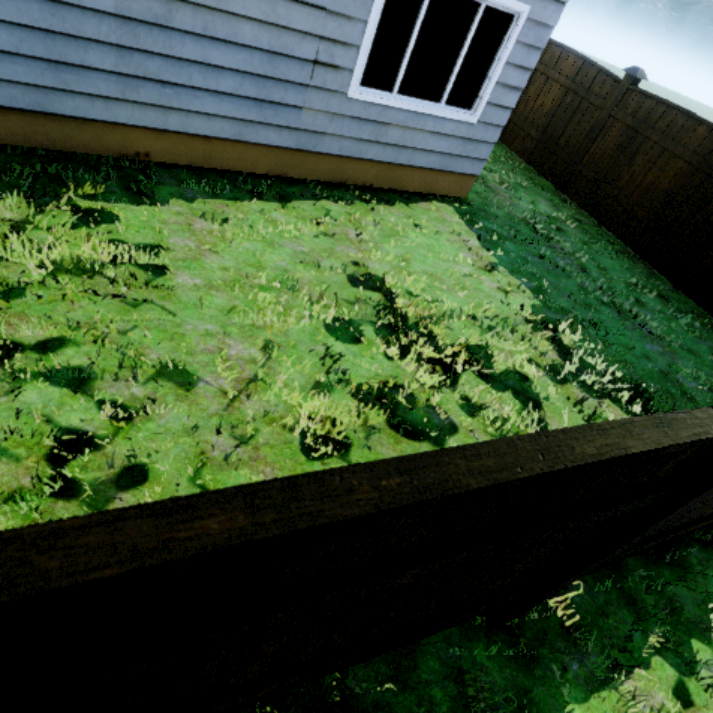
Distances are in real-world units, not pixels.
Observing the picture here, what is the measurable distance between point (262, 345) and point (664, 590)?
3.49 m

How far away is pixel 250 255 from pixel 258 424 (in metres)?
2.08

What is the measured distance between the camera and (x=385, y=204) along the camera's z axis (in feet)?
21.7

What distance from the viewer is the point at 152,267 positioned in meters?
4.21

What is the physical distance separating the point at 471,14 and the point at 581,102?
4.54 metres

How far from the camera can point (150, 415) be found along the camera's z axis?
126 inches

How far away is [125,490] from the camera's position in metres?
2.80

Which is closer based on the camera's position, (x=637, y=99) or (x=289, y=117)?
(x=289, y=117)

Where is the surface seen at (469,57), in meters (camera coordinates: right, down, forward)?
(1.40, -3.73, 5.89)

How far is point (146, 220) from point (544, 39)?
5.39 m

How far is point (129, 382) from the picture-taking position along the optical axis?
10.9 feet

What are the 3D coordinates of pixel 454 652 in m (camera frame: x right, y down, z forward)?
(0.55, 1.67, 2.78)

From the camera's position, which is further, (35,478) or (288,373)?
(288,373)

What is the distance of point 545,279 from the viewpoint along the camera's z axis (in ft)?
21.3

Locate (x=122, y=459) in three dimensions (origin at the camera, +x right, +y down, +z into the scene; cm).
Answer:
(-144, 63, 292)

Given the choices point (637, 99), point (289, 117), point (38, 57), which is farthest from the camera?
point (637, 99)

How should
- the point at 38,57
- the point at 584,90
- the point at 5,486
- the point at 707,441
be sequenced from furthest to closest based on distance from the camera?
the point at 584,90
the point at 38,57
the point at 5,486
the point at 707,441

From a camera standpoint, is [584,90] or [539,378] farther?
[584,90]

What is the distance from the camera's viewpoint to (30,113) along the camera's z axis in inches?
181

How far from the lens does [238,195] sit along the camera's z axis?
5.54 metres

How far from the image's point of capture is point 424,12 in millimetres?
5276

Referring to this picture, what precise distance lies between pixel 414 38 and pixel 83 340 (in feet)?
16.0

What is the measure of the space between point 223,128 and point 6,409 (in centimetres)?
389
